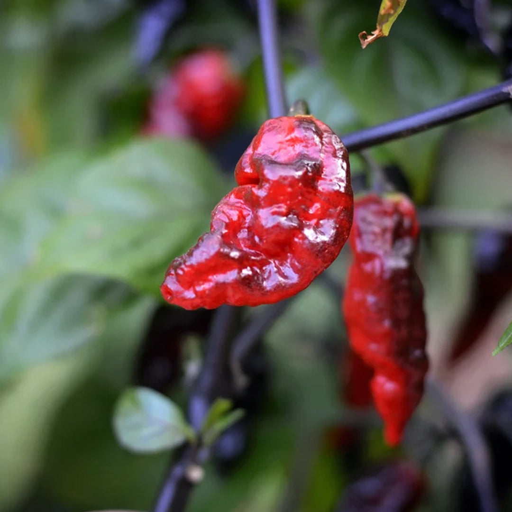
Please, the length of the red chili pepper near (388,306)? 5.9 centimetres
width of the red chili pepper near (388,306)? 1.9 centimetres
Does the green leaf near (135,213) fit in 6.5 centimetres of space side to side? yes
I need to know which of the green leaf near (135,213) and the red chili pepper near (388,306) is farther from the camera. the green leaf
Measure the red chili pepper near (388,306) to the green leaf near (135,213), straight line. 10.9 centimetres
